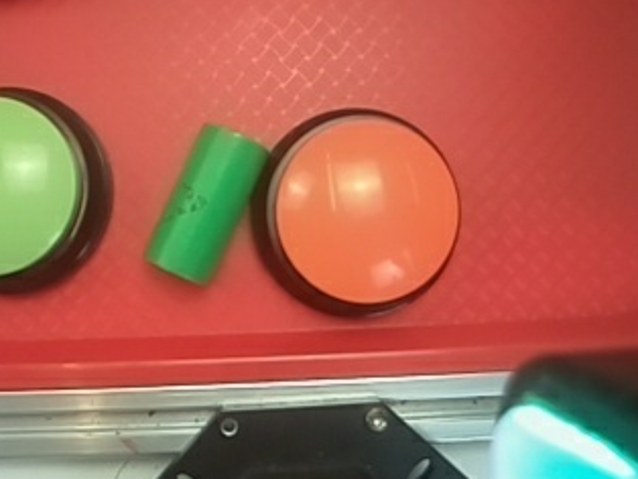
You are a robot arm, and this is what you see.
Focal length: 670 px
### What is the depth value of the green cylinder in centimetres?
25.7 cm

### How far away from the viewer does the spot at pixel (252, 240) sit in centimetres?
28.5 cm

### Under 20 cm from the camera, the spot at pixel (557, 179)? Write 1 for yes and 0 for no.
0

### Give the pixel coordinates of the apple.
no apple in this image

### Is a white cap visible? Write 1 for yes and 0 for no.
0

